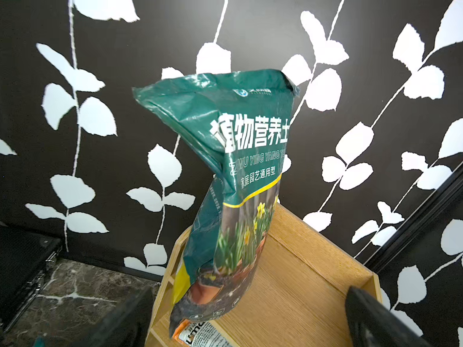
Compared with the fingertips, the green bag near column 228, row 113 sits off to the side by 18 millimetres left.
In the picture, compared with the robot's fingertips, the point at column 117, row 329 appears lower.
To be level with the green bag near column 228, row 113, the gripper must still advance 124 millimetres.
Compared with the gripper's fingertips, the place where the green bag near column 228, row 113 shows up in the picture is higher.
